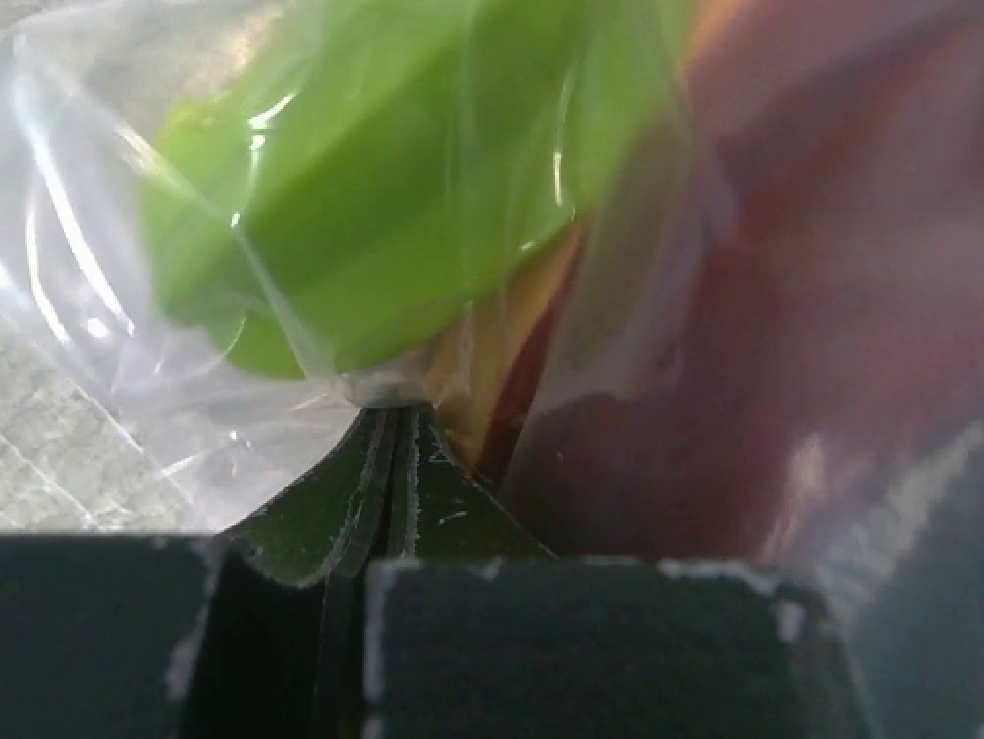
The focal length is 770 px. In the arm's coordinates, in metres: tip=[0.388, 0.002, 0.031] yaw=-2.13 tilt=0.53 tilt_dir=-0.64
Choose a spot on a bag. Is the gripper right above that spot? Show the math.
Bag: at (32, 238)
Going straight down, the gripper lands at: (405, 363)
Offset right in the picture ≈ -0.075 m
Offset up in the picture ≈ 0.030 m
Picture right, in the arm's axes = (cos(yaw), sin(yaw)) = (cos(-2.13), sin(-2.13)) = (-0.531, -0.848)
Picture up, in the arm's axes = (-sin(yaw), cos(yaw)) = (0.848, -0.531)
Move = offset right × picture right + offset up × picture up = -0.075 × (-0.531, -0.848) + 0.030 × (0.848, -0.531) = (0.065, 0.048) m
Goal = tip + move = (0.388, 0.002) + (0.065, 0.048) = (0.453, 0.050) m
Length of the move = √(0.065² + 0.048²) = 0.081 m
Lined up (within 0.02 m)? 0.081 ≥ 0.02, so no
